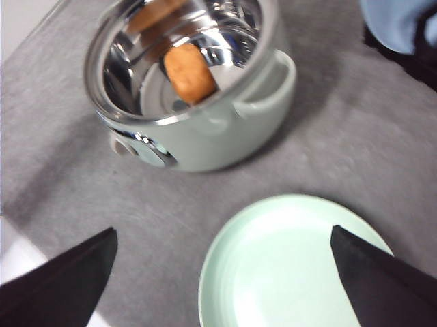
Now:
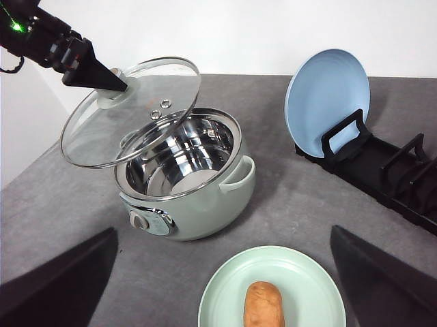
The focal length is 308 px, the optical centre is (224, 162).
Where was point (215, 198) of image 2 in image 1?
[229, 124]
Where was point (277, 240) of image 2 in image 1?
[319, 183]
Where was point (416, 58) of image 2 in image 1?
out of view
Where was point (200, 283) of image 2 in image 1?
[207, 229]
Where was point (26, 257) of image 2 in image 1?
[14, 168]
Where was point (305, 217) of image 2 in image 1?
[365, 152]
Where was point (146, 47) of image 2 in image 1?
out of view
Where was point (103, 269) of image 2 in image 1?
on the gripper
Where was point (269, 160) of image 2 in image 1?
[320, 53]
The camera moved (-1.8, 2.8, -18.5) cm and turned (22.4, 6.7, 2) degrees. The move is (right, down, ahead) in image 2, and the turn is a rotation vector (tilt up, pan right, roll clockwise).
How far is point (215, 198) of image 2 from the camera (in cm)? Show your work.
In image 1: (229, 124)
Lens distortion: small
Corrected for the turn = (229, 124) rotated by (-22.4, -6.7, -2) degrees = (193, 247)
Disparity in y = 247 − 198 = 49 px
Pixels from centre = 247 − 162 = 85 px
Depth = (focal length × move down − pixels from centre × move ahead) / disparity = (308 × 2.8 − 85 × (-18.5)) / 49 = (862.4 − (-1572.5)) / 49 = 2434.9 / 49 = 49.7 cm
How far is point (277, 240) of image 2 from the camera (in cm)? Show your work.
In image 1: (319, 183)
Lens distortion: small
Corrected for the turn = (319, 183) rotated by (-22.4, -6.7, -2) degrees = (291, 308)
Disparity in y = 308 − 240 = 68 px
Pixels from centre = 308 − 162 = 146 px
Depth = (focal length × move down − pixels from centre × move ahead) / disparity = (308 × 2.8 − 146 × (-18.5)) / 68 = (862.4 − (-2701)) / 68 = 3563.4 / 68 = 52.4 cm
